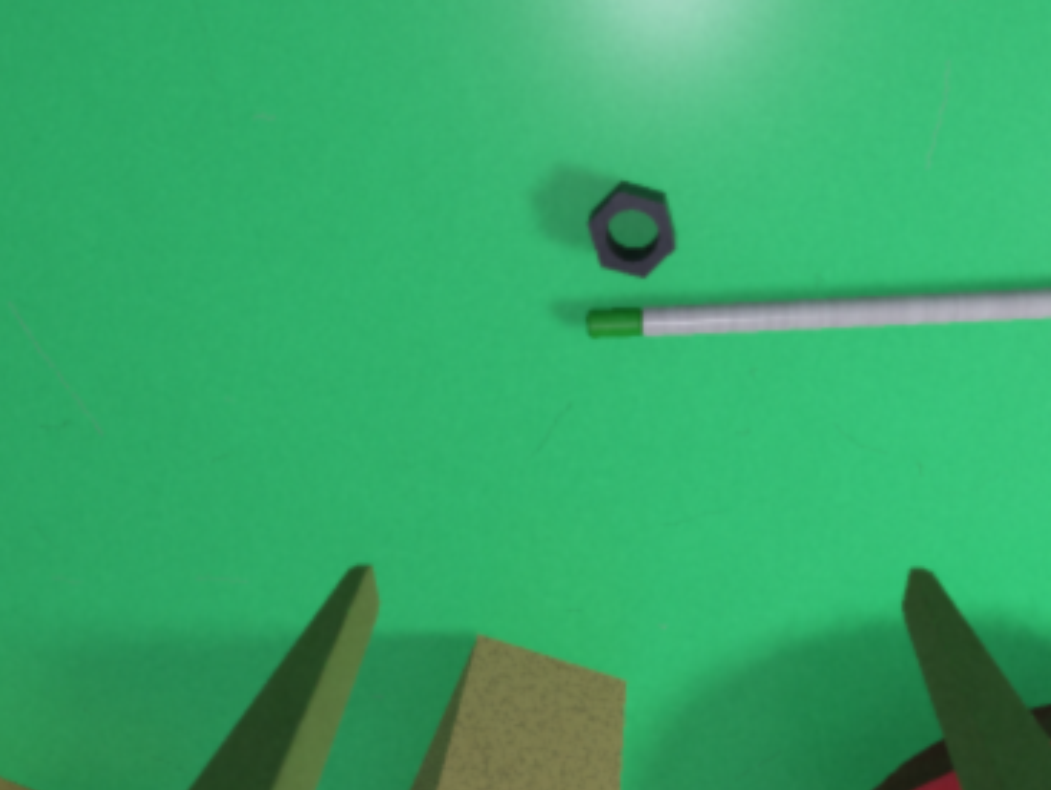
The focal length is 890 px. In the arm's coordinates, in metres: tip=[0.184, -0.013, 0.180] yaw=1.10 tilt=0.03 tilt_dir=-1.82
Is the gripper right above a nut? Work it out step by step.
Nut: at (621, 254)
Where the gripper would land: (658, 262)
Offset right in the picture: about -0.010 m
Offset up in the picture: about 0.004 m
Picture right, in the arm's axes = (cos(yaw), sin(yaw)) = (cos(1.10), sin(1.10)) = (0.454, 0.891)
Picture up, in the arm's axes = (-sin(yaw), cos(yaw)) = (-0.891, 0.454)
Move = offset right * picture right + offset up * picture up = -0.010 * (0.454, 0.891) + 0.004 * (-0.891, 0.454) = (-0.008, -0.007) m
New position = tip + move = (0.184, -0.013) + (-0.008, -0.007) = (0.176, -0.020) m
Distance to move = sqrt((-0.008)^2 + (-0.007)^2) = 0.011 m
Lined up (within 0.02 m)? 0.011 < 0.02, so yes
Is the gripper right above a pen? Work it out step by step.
Pen: at (865, 311)
Where the gripper would land: (658, 262)
Offset right in the picture: about 0.052 m
Offset up in the picture: about -0.010 m
Picture right, in the arm's axes = (cos(yaw), sin(yaw)) = (cos(1.10), sin(1.10)) = (0.454, 0.891)
Picture up, in the arm's axes = (-sin(yaw), cos(yaw)) = (-0.891, 0.454)
Move = offset right * picture right + offset up * picture up = 0.052 * (0.454, 0.891) + (-0.010) * (-0.891, 0.454) = (0.033, 0.042) m
New position = tip + move = (0.184, -0.013) + (0.033, 0.042) = (0.217, 0.029) m
Distance to move = sqrt(0.033^2 + 0.042^2) = 0.053 m
Lined up (within 0.02 m)? 0.053 >= 0.02, so no
